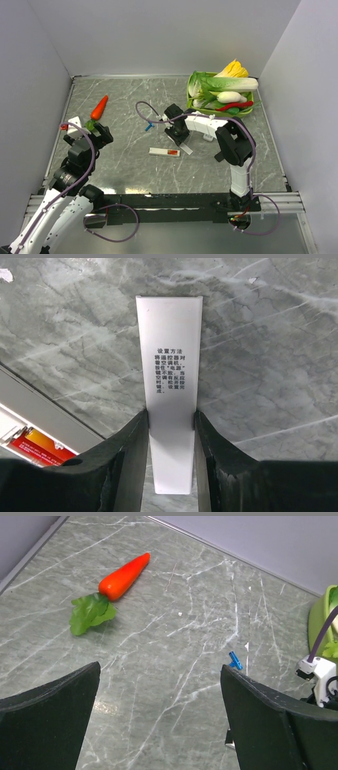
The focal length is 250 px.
- Depth of point (84, 263) from the viewer? (Unit: centimeters) Roughly is fine.
- approximately 10 centimetres
- Is it more than 7.5 centimetres from the camera to point (211, 307)?
- yes
- Depth-wise, how much farther is point (244, 431) than the back cover seen at (170, 363)? (Unit: centimeters) Roughly is fine.
- approximately 3 centimetres
